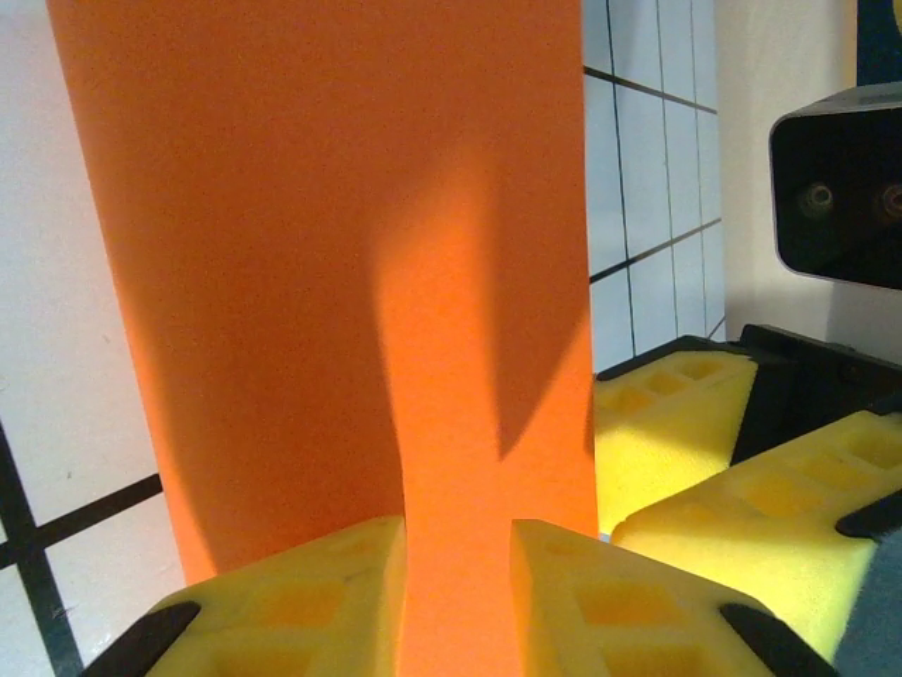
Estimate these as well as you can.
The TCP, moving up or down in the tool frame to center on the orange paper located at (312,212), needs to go 5.3 cm up.
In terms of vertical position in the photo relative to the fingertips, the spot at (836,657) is further down.
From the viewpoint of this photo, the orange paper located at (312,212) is 8.4 cm away.
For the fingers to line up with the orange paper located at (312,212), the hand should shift 2.2 cm to the left.
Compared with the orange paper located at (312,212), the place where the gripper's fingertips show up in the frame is lower.
